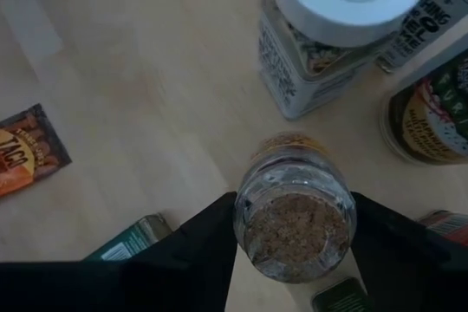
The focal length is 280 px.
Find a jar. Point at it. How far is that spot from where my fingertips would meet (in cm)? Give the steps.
Where the fingertips would meet: at (293, 205), depth ≈ 10.9 cm
Jar: at (295, 204), depth ≈ 7.9 cm
Forward = object depth - fingertip depth = 7.9 - 10.9 = -3.0 cm
Right of the fingertips ≈ -0.2 cm
Down from the fingertips ≈ -0.5 cm
Straight-line distance = √(forward² + right² + down²) = √((-3.0)² + (-0.2)² + (-0.5)²) = 3.0 cm
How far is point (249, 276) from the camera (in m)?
0.310
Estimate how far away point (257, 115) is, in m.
0.325
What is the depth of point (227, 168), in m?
0.320
